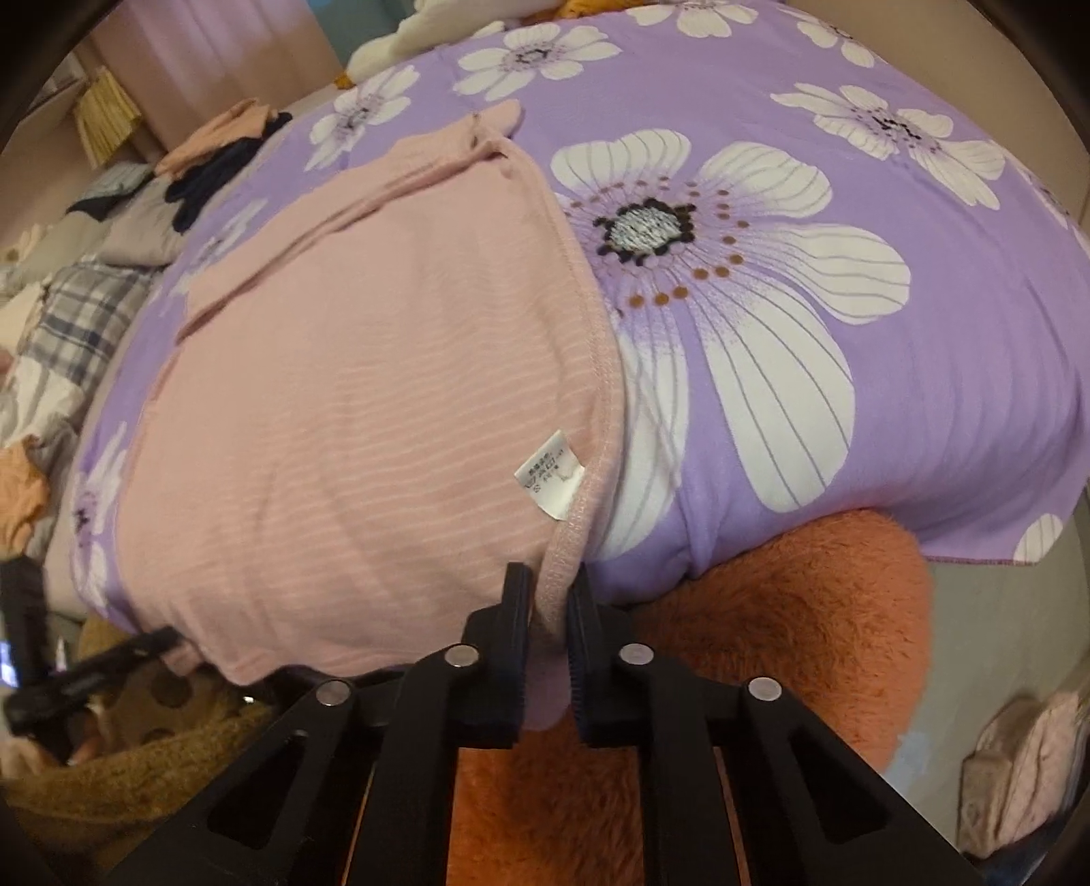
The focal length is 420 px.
Query: To get to the white care label at (550, 473) in this view, which way must the pink striped garment at (355, 422) slide, left or right?
Result: Right
Query: Based on the image, is the white care label at (550, 473) less than 0.04 m across?
Result: Yes
